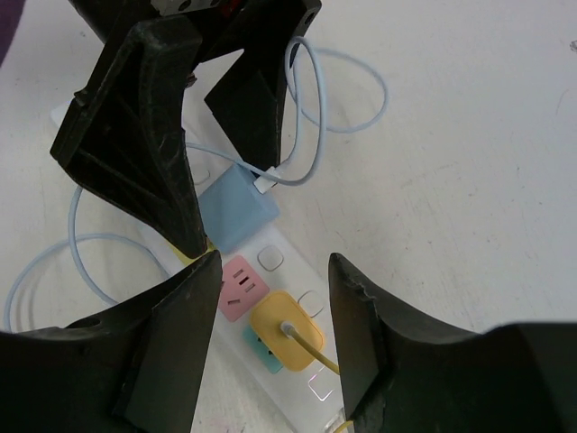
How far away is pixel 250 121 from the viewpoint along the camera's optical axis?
9.10 inches

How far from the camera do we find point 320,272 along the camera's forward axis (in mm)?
278

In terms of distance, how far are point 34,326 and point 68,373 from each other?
249 millimetres

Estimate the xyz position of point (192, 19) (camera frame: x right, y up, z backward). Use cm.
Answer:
(-4.5, 9.5, -16.5)

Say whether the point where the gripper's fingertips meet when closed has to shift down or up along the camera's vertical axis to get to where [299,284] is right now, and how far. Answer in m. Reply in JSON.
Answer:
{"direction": "down", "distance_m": 0.027}

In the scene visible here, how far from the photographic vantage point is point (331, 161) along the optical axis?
1.021 feet

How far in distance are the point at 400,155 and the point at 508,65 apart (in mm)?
176

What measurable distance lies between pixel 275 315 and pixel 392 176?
0.180m

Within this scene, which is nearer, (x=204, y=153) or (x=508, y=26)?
(x=204, y=153)

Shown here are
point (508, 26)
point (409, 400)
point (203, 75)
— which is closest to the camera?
point (409, 400)

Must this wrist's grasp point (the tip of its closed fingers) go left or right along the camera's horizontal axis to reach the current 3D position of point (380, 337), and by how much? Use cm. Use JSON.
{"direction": "right", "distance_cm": 2.5}

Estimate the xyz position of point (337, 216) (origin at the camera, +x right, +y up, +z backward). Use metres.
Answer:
(0.041, 0.005, -0.295)

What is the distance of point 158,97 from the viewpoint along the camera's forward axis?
0.417 feet

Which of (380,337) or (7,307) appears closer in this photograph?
(380,337)

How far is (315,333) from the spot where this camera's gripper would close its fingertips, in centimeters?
6.5

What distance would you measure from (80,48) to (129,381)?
359mm

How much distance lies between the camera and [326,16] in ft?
1.202

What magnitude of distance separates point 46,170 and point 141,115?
20.9cm

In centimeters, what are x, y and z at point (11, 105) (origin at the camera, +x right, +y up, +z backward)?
(-23.6, 9.9, -29.7)

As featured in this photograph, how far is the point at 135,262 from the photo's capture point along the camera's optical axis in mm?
267

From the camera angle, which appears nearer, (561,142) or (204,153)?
(204,153)

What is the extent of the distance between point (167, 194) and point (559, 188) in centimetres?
35.0

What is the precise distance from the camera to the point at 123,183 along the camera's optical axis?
17.8 centimetres

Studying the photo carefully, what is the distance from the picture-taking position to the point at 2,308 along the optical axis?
0.247 metres

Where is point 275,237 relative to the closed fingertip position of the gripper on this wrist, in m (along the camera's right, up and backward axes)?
(-0.003, 0.005, -0.103)

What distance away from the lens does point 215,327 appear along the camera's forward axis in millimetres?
230

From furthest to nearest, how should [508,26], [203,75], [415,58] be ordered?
[508,26]
[415,58]
[203,75]
